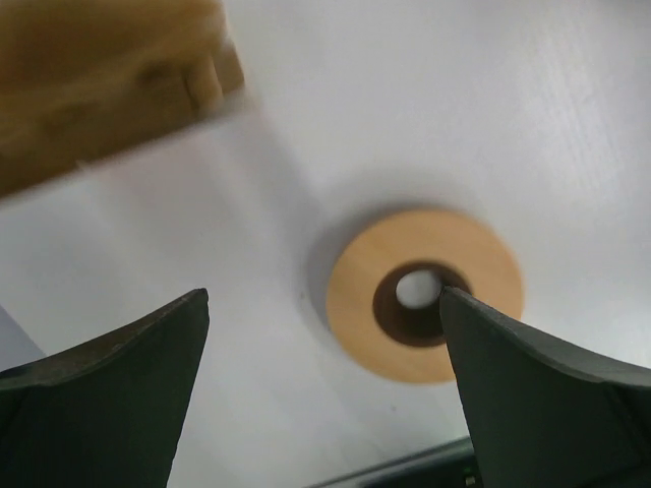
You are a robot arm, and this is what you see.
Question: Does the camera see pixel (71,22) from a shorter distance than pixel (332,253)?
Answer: yep

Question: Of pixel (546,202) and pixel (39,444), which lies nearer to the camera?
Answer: pixel (39,444)

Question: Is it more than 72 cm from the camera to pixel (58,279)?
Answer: nope

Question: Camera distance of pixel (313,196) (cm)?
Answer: 25.2 cm

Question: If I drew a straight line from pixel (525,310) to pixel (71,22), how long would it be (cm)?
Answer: 28.8 cm

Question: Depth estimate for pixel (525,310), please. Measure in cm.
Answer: 26.6 cm

